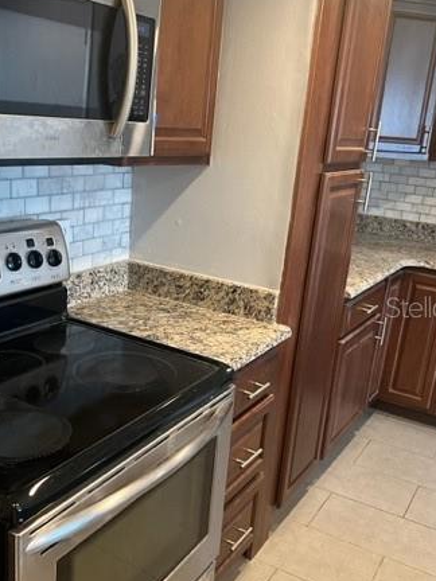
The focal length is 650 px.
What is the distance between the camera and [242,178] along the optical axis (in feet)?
6.50

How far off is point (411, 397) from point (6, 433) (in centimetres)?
260

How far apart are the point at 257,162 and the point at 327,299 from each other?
24.7 inches

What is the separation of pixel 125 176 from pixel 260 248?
53 cm

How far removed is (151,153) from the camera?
165cm

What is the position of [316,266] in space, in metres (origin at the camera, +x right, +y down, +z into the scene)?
(0.32, -0.08, 2.16)

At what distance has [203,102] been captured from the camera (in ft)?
6.21

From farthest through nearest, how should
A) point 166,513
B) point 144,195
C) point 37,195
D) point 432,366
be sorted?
point 432,366, point 144,195, point 37,195, point 166,513

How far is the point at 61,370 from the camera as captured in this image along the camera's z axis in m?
1.53

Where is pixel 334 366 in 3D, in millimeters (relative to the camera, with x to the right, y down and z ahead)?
(461, 303, 2613)

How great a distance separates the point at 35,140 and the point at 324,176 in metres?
1.02

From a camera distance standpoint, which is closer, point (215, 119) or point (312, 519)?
point (215, 119)

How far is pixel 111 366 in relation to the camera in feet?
5.17

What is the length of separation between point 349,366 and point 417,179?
1.43 meters

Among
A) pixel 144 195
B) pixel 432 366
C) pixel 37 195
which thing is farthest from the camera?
pixel 432 366

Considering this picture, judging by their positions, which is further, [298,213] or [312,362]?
[312,362]

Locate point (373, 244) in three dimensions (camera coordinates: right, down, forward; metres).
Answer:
(0.83, -0.25, 3.57)

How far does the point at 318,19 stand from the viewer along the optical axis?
1.79 metres

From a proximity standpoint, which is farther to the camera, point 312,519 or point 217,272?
point 312,519

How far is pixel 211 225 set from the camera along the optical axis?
2.07 metres

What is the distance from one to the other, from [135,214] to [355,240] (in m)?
1.74

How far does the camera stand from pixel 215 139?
6.54 ft

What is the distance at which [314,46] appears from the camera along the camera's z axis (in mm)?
1804
